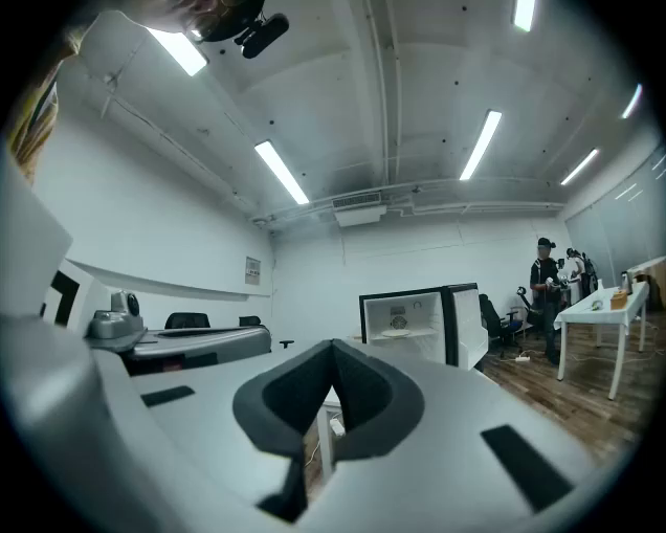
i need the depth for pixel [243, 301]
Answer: 2677 millimetres
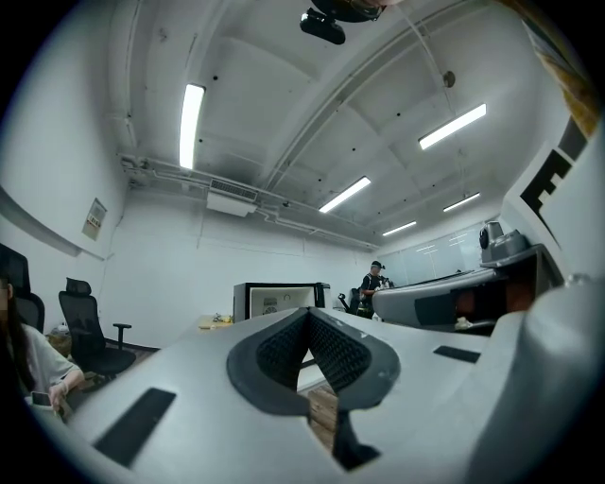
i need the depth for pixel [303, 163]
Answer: 2625 millimetres
